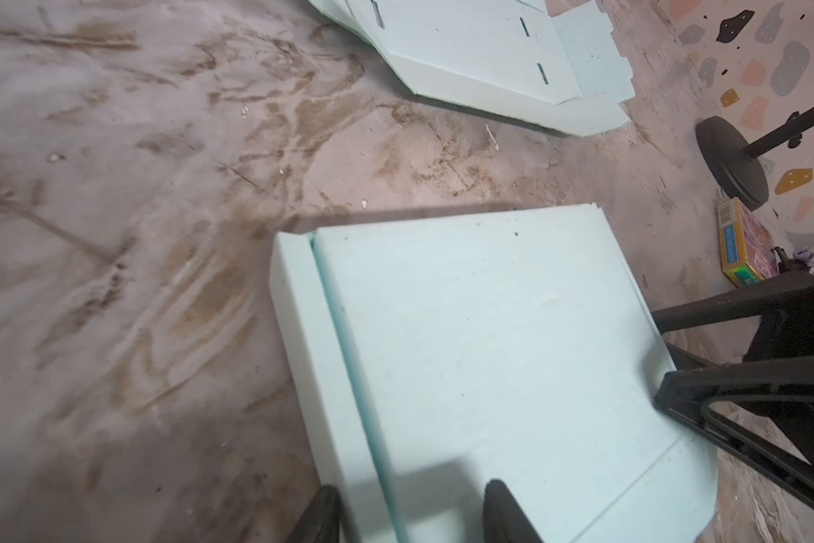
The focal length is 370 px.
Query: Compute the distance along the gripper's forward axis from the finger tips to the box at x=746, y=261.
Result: 23.7 centimetres
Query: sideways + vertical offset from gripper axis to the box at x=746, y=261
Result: right: 29.6 centimetres, down: 3.2 centimetres
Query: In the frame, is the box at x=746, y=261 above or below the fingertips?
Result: above
